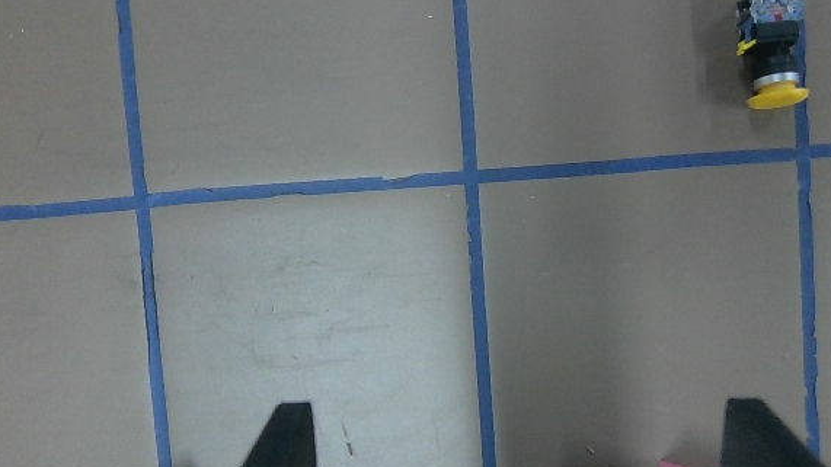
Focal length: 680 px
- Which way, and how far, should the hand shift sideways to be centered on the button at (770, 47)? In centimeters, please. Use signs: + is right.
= 18.3
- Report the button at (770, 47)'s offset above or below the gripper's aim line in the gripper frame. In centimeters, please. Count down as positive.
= -11.1
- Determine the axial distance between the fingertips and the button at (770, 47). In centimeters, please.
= 32.9
